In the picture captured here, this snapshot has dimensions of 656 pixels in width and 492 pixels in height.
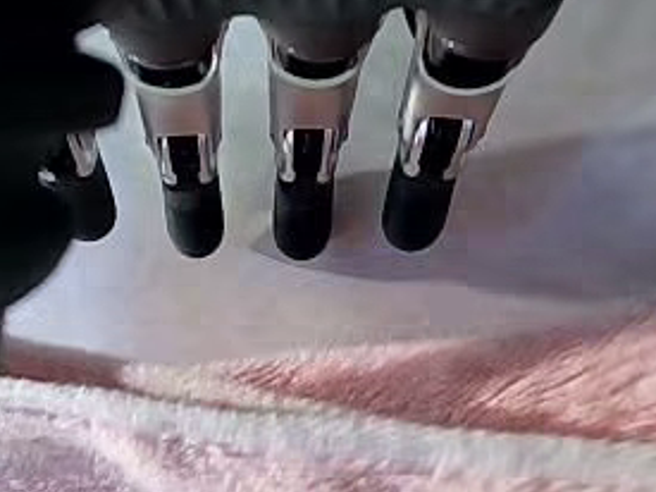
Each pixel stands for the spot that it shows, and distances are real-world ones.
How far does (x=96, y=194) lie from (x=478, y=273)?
0.321ft

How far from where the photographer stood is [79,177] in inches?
6.41

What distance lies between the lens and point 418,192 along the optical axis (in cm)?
17.1

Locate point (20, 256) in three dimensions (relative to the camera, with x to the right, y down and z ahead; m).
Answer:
(-0.025, 0.001, 0.061)

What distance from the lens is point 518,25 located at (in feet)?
0.408

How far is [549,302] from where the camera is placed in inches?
7.86

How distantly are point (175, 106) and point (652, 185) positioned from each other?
0.115m

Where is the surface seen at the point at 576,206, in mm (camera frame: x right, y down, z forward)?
(60, -8, 198)

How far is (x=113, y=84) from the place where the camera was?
7.2cm

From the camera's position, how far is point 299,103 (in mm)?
155

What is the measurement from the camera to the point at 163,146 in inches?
6.20

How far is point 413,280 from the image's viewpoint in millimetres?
203

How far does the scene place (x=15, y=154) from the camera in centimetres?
5.8

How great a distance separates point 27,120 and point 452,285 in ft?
0.510

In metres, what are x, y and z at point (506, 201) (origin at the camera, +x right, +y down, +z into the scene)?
(0.044, -0.010, 0.200)
